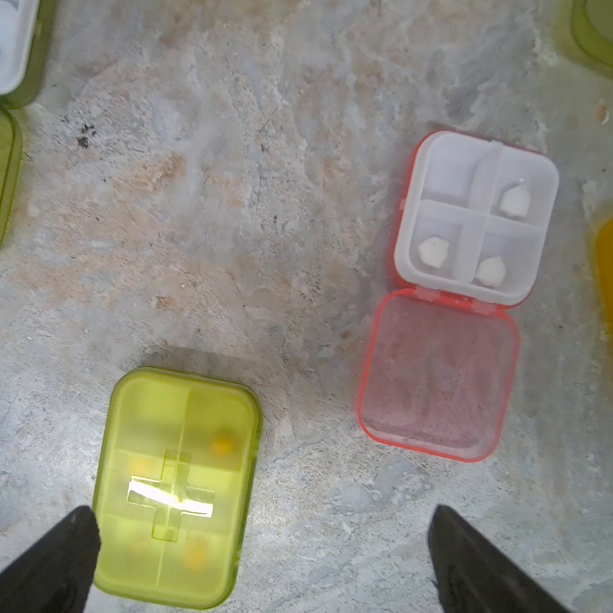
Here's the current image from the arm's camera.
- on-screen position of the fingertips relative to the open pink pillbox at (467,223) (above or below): Below.
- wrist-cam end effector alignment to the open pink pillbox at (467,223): Right: 10.0 cm, up: 5.4 cm.
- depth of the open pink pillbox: 16.6 cm.
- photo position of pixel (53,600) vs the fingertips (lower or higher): Lower.
